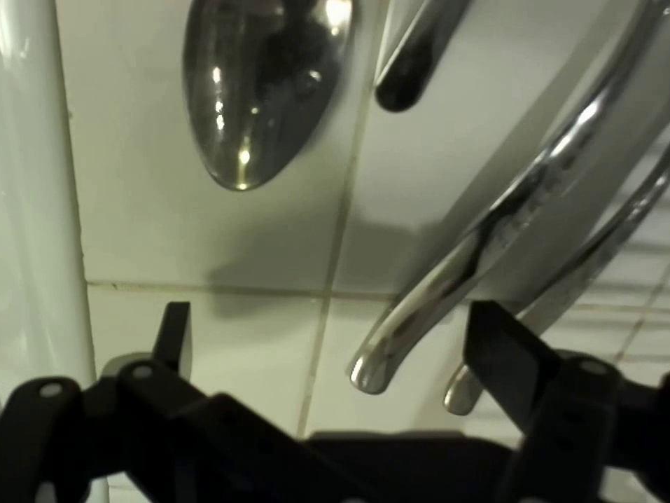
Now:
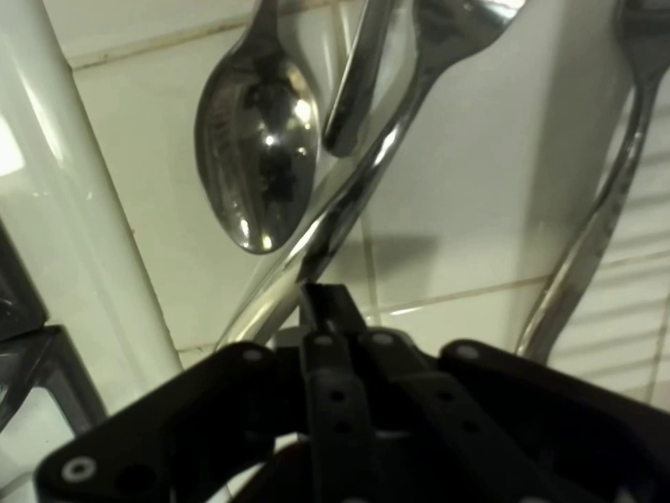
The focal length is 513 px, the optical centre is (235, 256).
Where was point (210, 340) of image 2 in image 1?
[132, 277]
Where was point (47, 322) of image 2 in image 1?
out of view
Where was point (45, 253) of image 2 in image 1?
out of view
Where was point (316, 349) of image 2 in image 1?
on the gripper
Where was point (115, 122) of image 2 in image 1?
out of view
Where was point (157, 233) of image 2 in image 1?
[100, 128]
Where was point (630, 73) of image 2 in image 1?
out of view
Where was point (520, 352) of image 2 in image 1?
[459, 375]
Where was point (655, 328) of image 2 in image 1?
hidden
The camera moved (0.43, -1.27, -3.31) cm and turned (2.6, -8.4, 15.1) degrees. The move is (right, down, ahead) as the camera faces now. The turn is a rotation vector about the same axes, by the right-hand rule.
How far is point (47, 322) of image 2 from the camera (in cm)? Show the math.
In image 1: out of view, so can't triangulate
Depth by eye ≈ 20.6 cm
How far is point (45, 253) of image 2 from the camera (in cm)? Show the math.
In image 1: out of view, so can't triangulate
Depth by eye ≈ 18.9 cm
